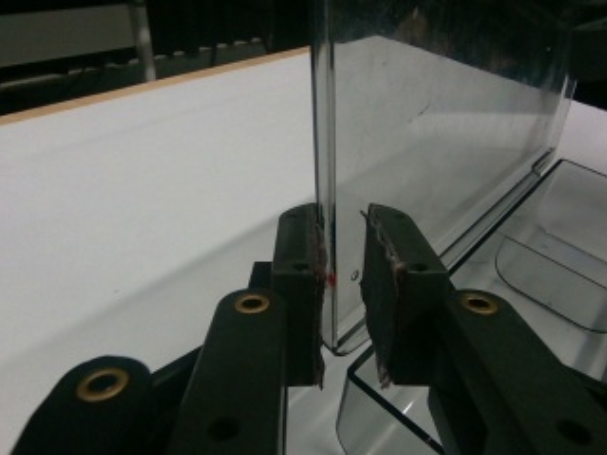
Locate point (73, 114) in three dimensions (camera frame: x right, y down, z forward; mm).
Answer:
(-175, -86, 311)

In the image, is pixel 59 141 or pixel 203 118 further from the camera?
pixel 203 118

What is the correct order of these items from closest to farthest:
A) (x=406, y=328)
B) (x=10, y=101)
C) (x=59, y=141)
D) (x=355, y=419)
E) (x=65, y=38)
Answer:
(x=406, y=328), (x=355, y=419), (x=59, y=141), (x=65, y=38), (x=10, y=101)

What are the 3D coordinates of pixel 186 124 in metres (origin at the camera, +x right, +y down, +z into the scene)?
(-0.089, -0.079, 0.313)

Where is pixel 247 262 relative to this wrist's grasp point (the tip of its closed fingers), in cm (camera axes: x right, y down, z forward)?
(-3.7, 1.0, 9.0)

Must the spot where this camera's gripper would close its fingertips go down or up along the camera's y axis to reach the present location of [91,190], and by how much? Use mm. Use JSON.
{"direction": "up", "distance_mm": 29}

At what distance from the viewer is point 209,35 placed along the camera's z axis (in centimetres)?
200.0

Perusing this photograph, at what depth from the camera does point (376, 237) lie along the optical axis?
8.4 centimetres

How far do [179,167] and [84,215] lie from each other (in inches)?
2.59

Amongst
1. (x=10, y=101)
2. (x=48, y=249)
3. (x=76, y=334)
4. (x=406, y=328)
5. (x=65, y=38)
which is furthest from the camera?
(x=10, y=101)

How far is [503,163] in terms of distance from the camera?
0.180m

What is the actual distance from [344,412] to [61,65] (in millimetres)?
2182

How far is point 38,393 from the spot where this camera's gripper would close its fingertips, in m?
0.120

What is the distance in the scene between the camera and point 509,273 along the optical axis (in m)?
0.205

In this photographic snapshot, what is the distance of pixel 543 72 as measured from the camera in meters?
0.190

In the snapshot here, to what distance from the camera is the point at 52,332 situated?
0.540ft

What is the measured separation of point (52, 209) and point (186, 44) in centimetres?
204.5

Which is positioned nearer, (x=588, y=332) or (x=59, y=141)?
(x=588, y=332)

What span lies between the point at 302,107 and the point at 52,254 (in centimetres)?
22.7

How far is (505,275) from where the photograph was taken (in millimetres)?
205

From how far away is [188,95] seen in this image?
1.154ft

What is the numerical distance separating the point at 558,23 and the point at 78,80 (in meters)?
2.106

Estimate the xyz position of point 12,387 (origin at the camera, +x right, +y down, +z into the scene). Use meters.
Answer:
(-0.104, 0.058, 0.147)

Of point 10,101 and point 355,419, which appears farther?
point 10,101

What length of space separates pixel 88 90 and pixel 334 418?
2.097m

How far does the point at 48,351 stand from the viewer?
0.519ft

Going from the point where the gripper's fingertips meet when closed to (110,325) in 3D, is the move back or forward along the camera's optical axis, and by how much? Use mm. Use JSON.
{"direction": "forward", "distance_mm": 56}
